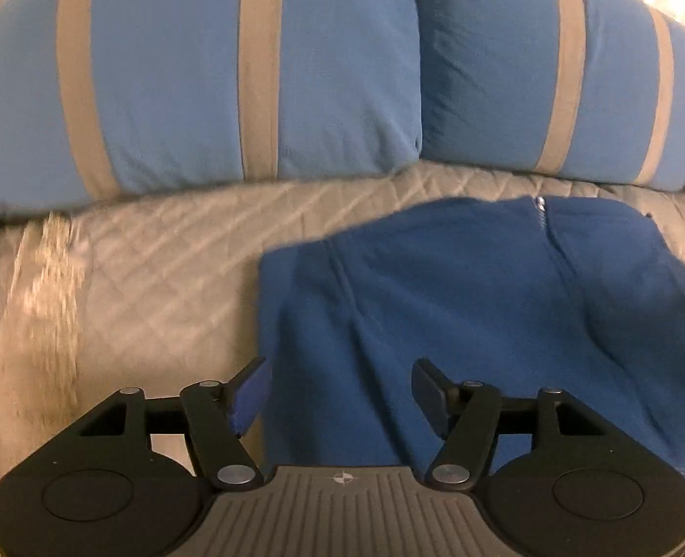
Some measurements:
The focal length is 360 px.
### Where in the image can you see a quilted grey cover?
<149, 269>

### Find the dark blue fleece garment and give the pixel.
<465, 308>

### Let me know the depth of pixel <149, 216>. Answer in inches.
15.0

